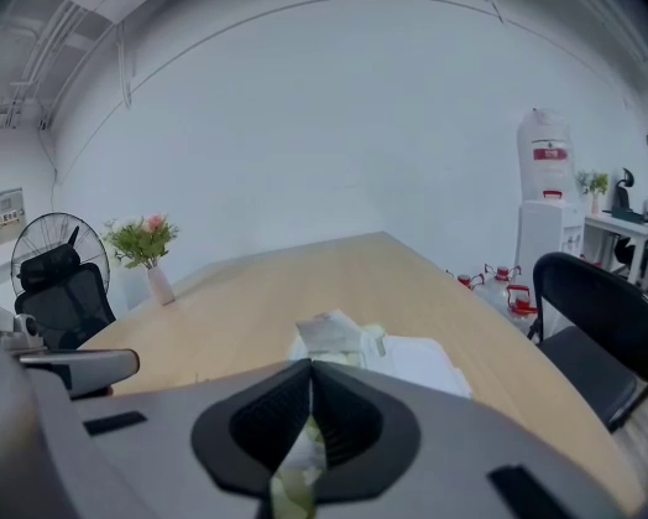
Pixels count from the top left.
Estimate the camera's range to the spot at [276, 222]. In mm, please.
Roughly 887 millimeters
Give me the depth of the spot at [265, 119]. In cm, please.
Roughly 75.2 centimeters
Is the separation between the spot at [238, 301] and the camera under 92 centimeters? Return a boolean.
True
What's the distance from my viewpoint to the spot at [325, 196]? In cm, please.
Roughly 84.1 centimeters
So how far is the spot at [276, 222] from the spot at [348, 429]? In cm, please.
Roughly 89.1 centimeters
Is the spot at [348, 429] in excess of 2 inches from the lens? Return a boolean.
True
